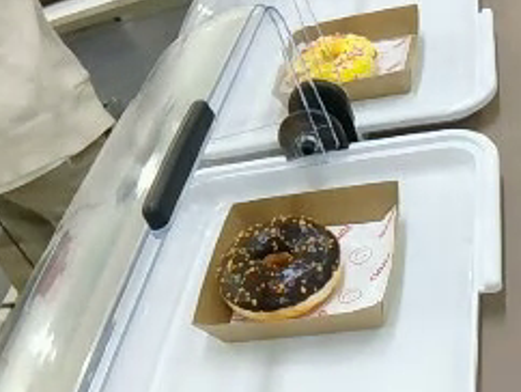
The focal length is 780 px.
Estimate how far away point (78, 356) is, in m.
0.338
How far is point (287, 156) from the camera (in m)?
0.663
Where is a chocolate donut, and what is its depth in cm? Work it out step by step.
Pixel: (278, 270)
Endpoints: (220, 269), (341, 269)
Span in pixels = 341 - 220 = 121 px
True span ≈ 9.1 cm
Distance = focal length × true span / span in pixels = 780 × 9.1 / 121 = 58.7 cm
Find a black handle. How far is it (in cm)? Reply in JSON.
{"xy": [188, 141], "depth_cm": 40.0}
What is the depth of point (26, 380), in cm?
34.0
